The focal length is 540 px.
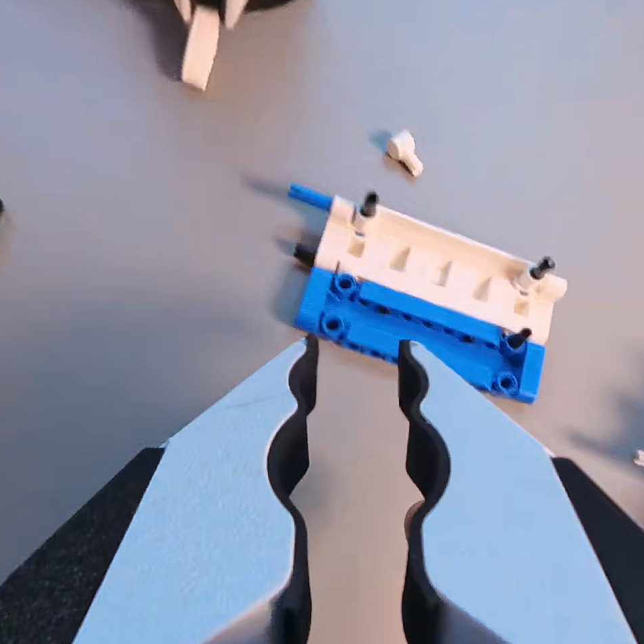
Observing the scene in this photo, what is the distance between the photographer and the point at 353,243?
7.88 inches

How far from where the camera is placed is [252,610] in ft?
0.21

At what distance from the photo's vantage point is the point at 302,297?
196mm

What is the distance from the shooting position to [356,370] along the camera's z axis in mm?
188

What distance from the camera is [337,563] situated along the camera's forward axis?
0.16m

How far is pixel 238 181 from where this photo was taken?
21.0 centimetres

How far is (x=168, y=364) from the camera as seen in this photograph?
181 millimetres

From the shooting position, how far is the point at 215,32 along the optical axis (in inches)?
8.52
